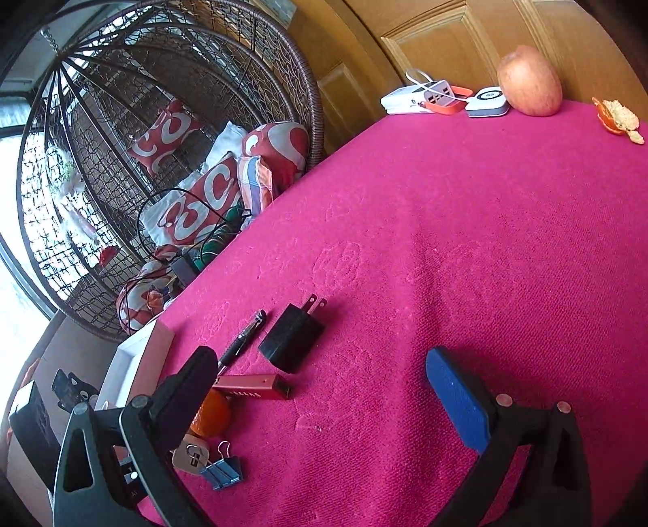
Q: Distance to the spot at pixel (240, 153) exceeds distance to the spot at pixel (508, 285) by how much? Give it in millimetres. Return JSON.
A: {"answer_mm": 681}
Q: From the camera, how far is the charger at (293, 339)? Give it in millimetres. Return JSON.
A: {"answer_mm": 160}
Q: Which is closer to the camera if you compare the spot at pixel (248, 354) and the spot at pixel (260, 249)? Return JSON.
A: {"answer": "spot at pixel (248, 354)"}
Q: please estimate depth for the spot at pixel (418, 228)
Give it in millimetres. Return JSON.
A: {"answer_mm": 178}
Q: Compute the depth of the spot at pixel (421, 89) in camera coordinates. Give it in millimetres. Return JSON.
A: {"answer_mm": 300}
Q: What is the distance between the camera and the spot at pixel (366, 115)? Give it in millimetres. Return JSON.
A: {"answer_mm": 571}
